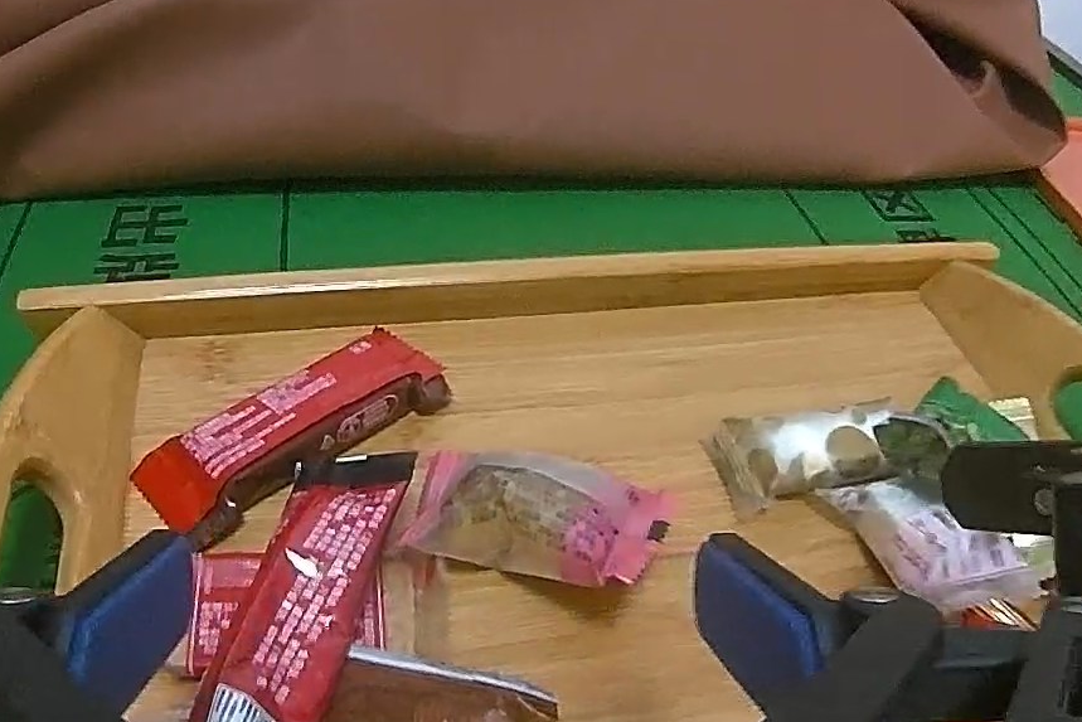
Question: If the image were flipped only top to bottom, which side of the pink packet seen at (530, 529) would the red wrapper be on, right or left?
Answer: left

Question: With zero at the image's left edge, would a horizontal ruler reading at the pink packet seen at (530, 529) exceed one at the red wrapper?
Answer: yes

